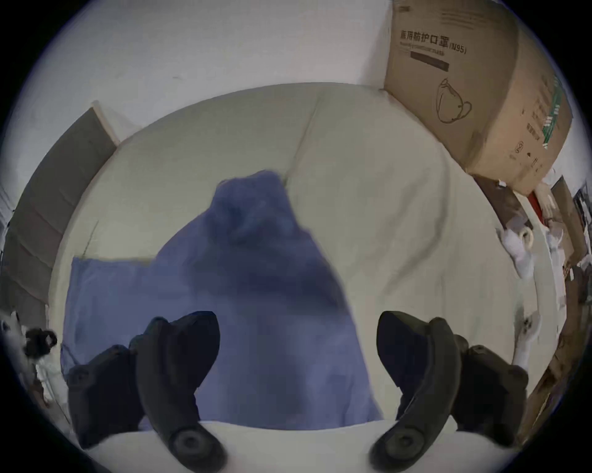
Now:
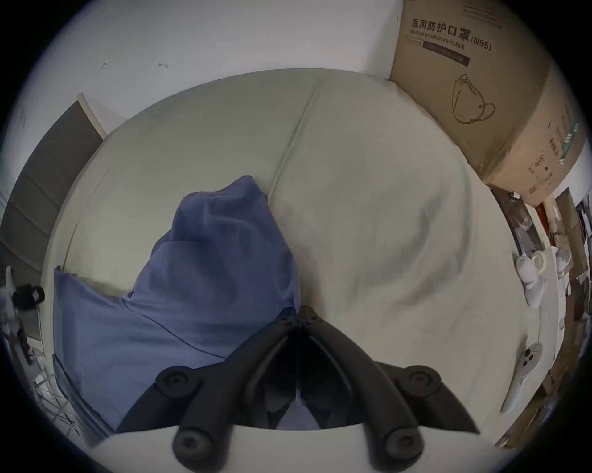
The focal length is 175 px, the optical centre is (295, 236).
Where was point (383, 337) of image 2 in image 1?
[377, 285]
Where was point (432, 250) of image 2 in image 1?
[414, 222]
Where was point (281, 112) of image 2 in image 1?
[290, 121]
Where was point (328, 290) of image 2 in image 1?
[331, 247]
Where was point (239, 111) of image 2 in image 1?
[253, 119]
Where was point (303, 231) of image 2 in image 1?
[311, 207]
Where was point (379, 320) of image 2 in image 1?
[372, 271]
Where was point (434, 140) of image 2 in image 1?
[421, 140]
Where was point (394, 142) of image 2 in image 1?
[383, 143]
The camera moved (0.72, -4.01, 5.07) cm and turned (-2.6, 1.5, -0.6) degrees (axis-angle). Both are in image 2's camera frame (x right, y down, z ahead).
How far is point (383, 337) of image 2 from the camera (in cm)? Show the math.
Same point in image 1: (377, 285)
Lens distortion: too large to triangulate
Depth by eye: about 11.9 cm
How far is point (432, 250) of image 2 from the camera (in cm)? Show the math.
Same point in image 1: (414, 222)
Lens distortion: too large to triangulate
Depth by eye: about 14.8 cm
